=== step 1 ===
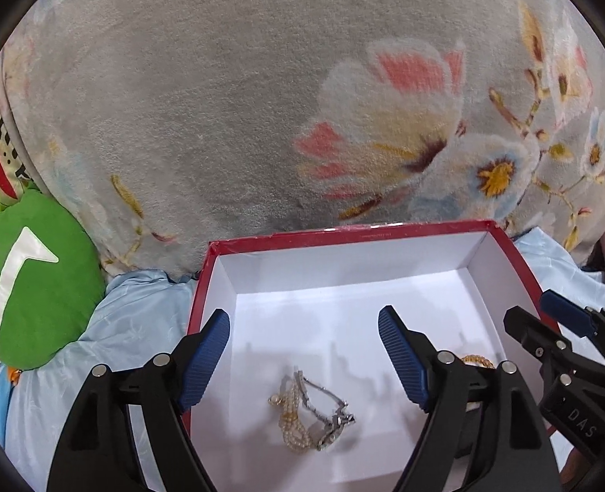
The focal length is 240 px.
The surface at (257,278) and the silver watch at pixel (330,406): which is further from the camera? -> the surface at (257,278)
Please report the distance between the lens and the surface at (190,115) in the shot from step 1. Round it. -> ~18 cm
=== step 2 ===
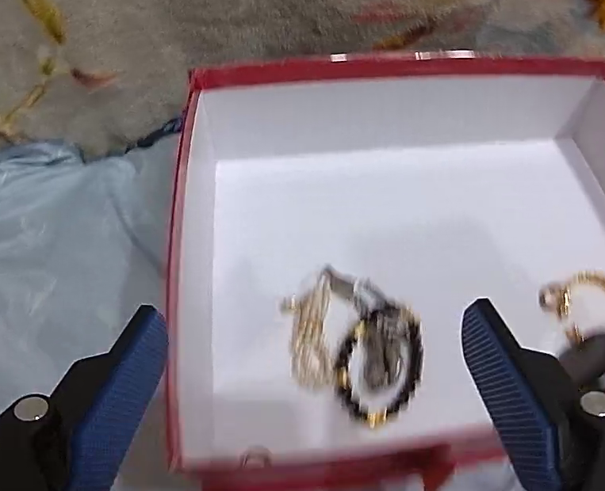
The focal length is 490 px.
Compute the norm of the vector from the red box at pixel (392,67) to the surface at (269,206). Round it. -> ~13 cm
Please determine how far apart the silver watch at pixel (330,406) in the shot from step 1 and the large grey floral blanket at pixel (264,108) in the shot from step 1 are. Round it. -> ~27 cm
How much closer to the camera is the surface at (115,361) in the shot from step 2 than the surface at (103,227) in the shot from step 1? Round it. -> 19 cm
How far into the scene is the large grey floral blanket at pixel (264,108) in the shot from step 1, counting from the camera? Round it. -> ~19 cm
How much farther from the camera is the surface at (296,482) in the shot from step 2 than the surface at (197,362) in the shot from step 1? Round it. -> 15 cm
